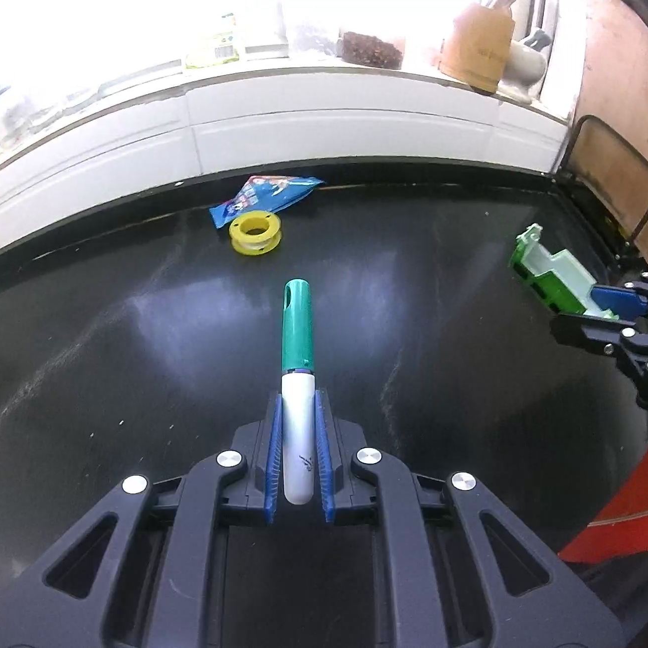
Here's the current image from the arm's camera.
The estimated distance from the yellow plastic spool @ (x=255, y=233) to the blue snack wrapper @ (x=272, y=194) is 2.2 inches.
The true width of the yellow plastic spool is 2.2 inches.
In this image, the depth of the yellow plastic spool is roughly 13.2 inches.
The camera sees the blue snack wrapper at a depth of 13.6 inches.
